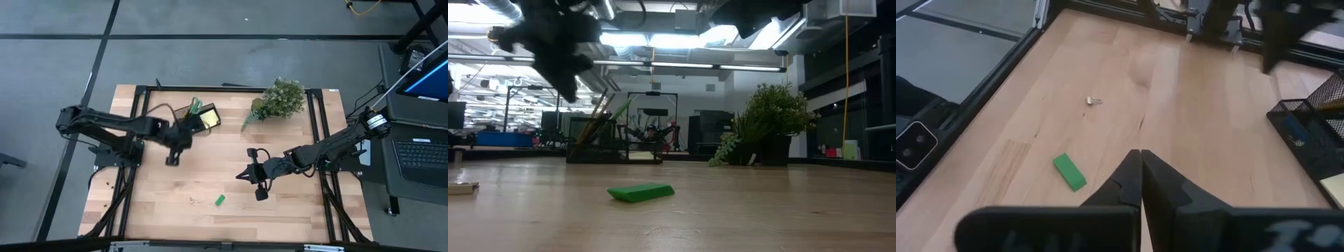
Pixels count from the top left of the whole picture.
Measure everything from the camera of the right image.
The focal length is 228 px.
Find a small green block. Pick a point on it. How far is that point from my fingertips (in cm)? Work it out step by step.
Where the fingertips would meet: at (1141, 162), depth: about 10.9 cm
Small green block: at (1068, 171), depth: about 28.1 cm
Forward = object depth - fingertip depth = 28.1 - 10.9 = 17.2 cm
Right of the fingertips: about -7.3 cm
Down from the fingertips: about 4.1 cm
Straight-line distance = sqrt(forward^2 + right^2 + down^2) = sqrt(17.2^2 + (-7.3)^2 + 4.1^2) = 19.1 cm
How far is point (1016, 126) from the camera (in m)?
0.318
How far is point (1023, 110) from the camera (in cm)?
33.6
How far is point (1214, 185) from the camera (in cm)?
30.0
